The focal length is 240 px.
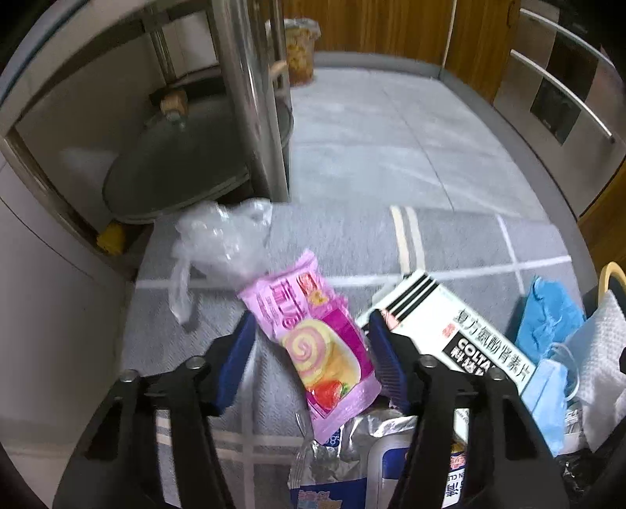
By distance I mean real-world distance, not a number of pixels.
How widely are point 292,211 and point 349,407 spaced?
16.1 cm

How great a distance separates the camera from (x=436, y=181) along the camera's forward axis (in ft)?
1.790

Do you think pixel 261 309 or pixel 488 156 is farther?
pixel 488 156

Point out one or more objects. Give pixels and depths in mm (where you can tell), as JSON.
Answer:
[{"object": "white box", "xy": [454, 333], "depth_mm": 128}, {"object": "pink snack wrapper", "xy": [313, 345], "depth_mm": 110}, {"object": "clear plastic bag", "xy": [219, 239]}]

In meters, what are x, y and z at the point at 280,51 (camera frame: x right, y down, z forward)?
(-0.081, -0.564, 0.480)

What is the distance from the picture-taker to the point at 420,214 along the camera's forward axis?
0.679 feet

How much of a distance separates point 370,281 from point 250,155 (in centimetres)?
15.1

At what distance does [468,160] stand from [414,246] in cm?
64.7

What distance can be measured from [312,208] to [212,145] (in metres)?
0.175

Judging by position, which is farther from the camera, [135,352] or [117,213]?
[117,213]

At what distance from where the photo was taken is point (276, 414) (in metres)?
0.135

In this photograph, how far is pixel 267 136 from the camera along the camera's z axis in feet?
0.615

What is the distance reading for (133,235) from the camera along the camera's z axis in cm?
23.3

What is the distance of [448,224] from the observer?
7.95 inches

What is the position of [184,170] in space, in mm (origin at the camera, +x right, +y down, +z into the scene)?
(-154, -105, 251)

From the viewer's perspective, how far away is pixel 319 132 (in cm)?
64.3

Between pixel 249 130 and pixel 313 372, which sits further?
pixel 249 130

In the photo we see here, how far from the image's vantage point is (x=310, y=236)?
0.199 meters
